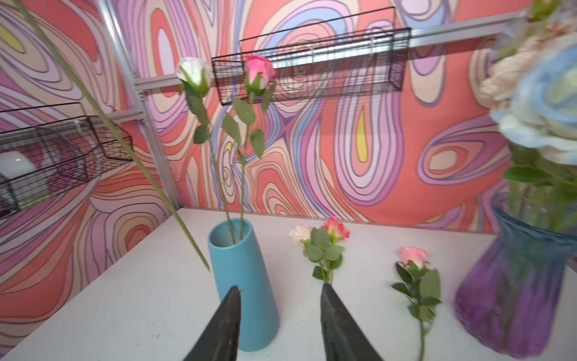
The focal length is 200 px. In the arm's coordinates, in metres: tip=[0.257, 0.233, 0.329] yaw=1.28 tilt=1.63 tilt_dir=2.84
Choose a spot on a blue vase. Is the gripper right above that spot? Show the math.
Blue vase: at (239, 268)
Spot straight below the gripper: below the picture
Gap right in the picture ≈ -0.070 m
Gap up in the picture ≈ 0.157 m
Picture right, in the arm's axes = (cos(yaw), sin(yaw)) = (cos(1.28), sin(1.28)) = (0.287, 0.958)
Picture up, in the arm's axes = (-sin(yaw), cos(yaw)) = (-0.958, 0.287)
Move = gap right × picture right + gap up × picture up = -0.070 × (0.287, 0.958) + 0.157 × (-0.958, 0.287) = (-0.170, -0.022) m
Goal = tip + move = (0.257, 0.233) + (-0.170, -0.022) = (0.087, 0.211) m
Distance to move = √((-0.170)² + (-0.022)²) = 0.171 m
Lined up (within 0.02 m)? 0.171 ≥ 0.02, so no
